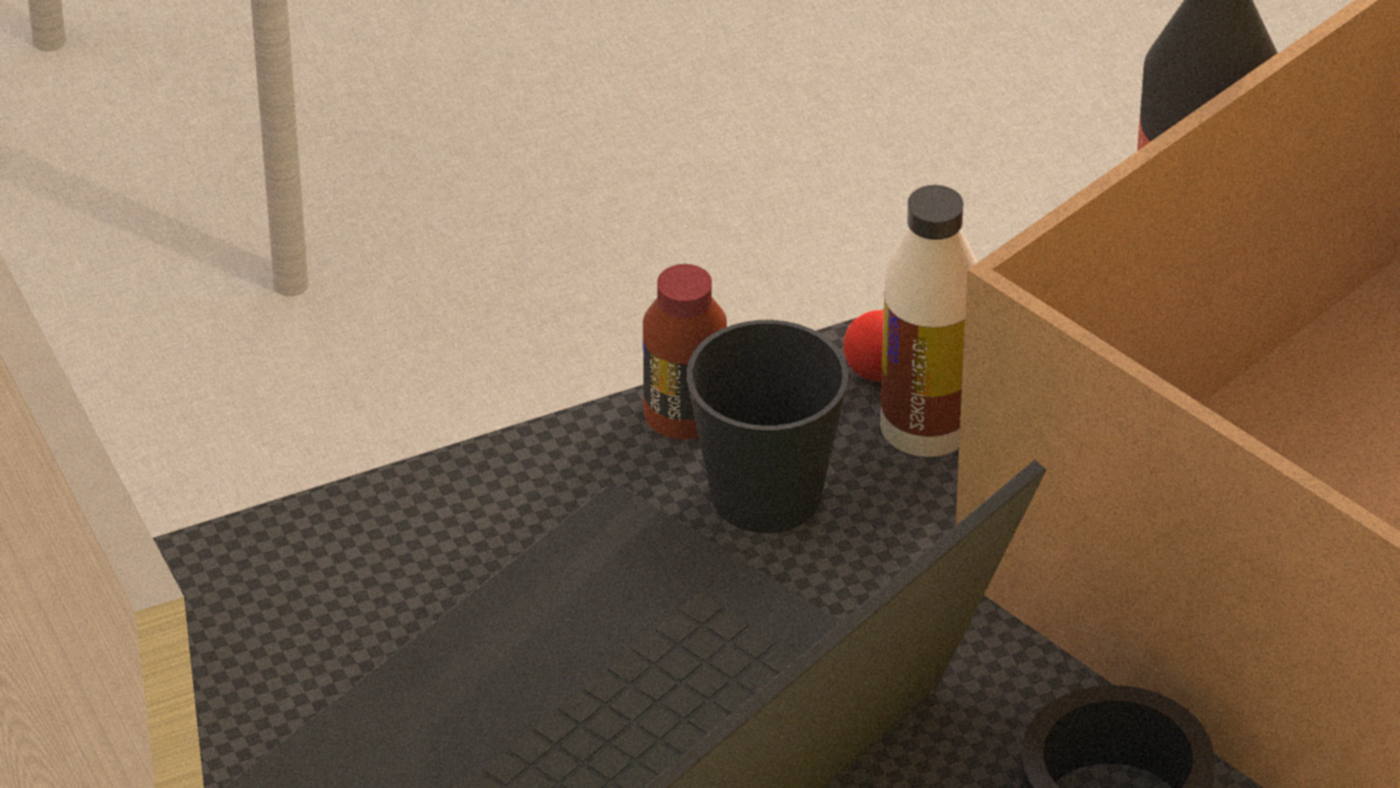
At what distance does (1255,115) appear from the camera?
2.700 meters

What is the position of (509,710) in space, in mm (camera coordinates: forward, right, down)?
(2642, -99, 164)

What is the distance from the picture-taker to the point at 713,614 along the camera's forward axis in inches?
105.95

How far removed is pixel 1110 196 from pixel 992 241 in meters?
1.487

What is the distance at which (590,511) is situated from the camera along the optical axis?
2.748 meters

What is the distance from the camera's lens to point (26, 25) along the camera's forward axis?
14.172 ft

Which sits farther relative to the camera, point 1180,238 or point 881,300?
point 881,300

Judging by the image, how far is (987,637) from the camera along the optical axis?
8.844 feet

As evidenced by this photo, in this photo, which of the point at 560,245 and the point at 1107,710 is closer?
the point at 1107,710

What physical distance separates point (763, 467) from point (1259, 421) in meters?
0.296

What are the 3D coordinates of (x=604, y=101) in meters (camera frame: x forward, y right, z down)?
(4.245, -0.080, -0.244)

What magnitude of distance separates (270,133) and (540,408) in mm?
300

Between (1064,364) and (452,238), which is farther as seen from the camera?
(452,238)

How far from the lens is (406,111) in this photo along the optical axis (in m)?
4.236

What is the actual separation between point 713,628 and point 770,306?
1392 mm

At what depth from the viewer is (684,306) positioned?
9.018 ft

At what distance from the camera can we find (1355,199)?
9.297 feet
